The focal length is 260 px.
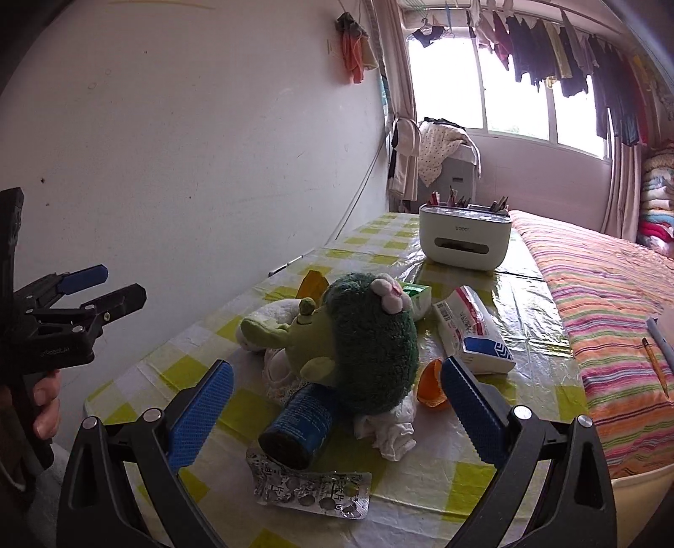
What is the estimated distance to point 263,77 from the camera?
0.589 metres

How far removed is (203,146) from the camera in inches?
20.12

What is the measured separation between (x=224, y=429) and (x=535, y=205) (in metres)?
2.856

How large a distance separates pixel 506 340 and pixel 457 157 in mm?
1921

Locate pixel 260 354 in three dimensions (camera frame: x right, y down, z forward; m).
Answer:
(-0.095, 0.084, 0.307)

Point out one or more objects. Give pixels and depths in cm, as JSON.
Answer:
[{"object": "crumpled white tissue", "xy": [389, 434], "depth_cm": 17.8}, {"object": "silver foil pill blister", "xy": [311, 489], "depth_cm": 14.9}, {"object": "dark blue cylindrical can", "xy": [294, 426], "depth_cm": 16.3}, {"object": "green plush doll", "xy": [358, 342], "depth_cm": 16.7}]

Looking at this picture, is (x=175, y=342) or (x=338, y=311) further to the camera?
(x=175, y=342)

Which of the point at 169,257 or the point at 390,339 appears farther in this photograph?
the point at 169,257

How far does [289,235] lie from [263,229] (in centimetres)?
13.0

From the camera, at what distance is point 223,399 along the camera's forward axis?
0.315 ft

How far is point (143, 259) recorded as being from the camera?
447 millimetres

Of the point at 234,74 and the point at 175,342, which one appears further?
the point at 234,74

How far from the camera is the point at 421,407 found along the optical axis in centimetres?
22.0

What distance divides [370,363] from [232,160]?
2.163 ft

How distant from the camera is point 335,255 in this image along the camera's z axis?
61.6cm

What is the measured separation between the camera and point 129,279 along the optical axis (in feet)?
1.389

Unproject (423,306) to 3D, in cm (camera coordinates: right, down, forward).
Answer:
(11.7, 2.7, 33.6)

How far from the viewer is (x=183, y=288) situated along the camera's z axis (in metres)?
0.556
